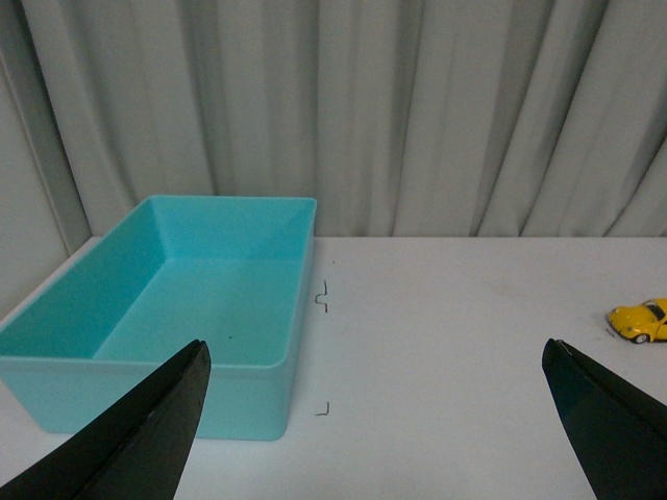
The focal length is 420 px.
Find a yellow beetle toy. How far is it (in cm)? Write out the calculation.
Position in the image: (642, 319)
Edges: (636, 305), (638, 343)
Size in pixels = sqrt((638 - 636)^2 + (343 - 305)^2) = 38 px
Actual size ≈ 4.2 cm
Depth = focal length * actual size / size in pixels = 420 * 4.2 / 38 = 46.4 cm
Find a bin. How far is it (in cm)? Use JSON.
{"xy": [178, 302], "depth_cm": 53.1}
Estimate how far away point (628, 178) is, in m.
0.60
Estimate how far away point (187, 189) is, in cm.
58.9
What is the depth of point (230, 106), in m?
0.54
